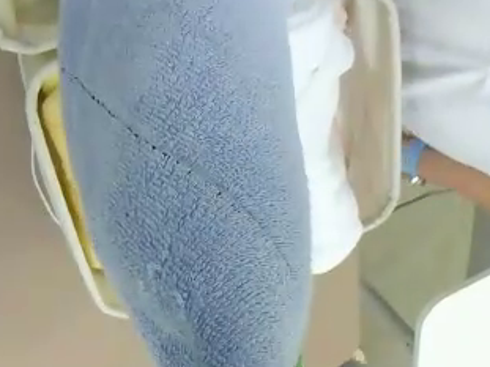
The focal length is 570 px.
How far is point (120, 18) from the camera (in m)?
0.167
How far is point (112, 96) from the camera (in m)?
0.161
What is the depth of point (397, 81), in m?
0.445
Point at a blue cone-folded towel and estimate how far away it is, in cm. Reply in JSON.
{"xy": [191, 148], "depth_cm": 14.9}
